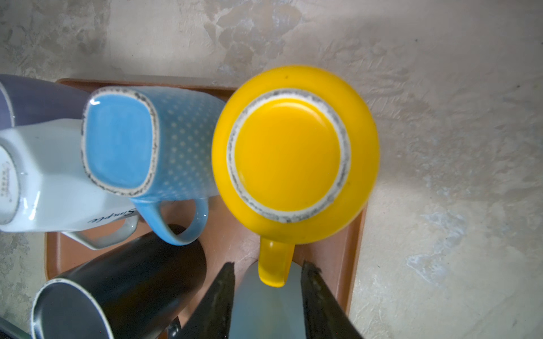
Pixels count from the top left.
Give the along-axis distance from the fingertip plane to the orange tray @ (229, 241). [inches] Leave out the unit. 3.3
I need the approach-axis distance from the fingertips to the yellow ceramic mug @ (295, 159). [inches] Leave out the unit. 0.4
How far must the arm move sideways so the gripper is aligned with the yellow ceramic mug @ (295, 159), in inches? 0.5 right
Please report the left/right offset of the orange tray @ (229, 241) from the gripper. [inches] 1.5 left
In the wrist-mounted camera's frame, is an up or a down shift needed to point at the yellow ceramic mug @ (295, 159)? up
